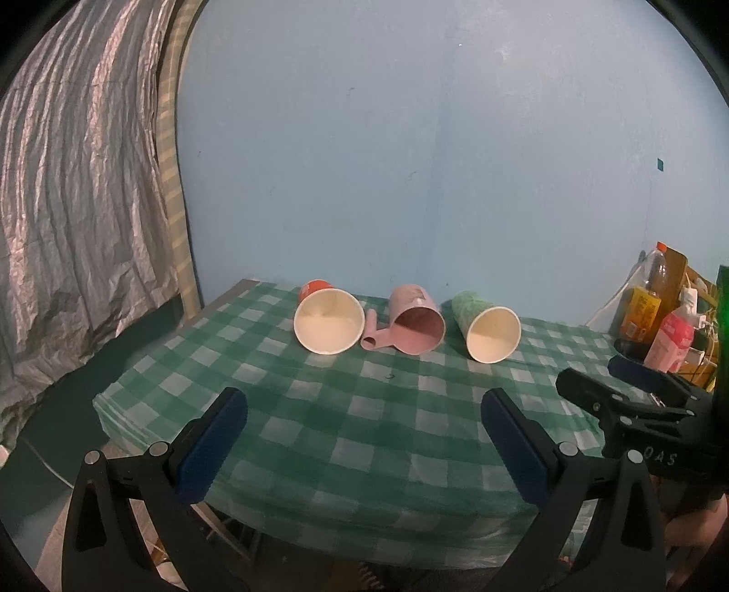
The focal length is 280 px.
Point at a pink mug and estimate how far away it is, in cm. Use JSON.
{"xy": [416, 329], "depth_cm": 40.5}
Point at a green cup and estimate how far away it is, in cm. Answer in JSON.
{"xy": [490, 327], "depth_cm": 41.0}
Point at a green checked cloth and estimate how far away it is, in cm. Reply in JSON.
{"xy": [360, 455], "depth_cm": 22.2}
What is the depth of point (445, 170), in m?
0.43
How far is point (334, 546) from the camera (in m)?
0.15
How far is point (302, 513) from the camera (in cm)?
16.5
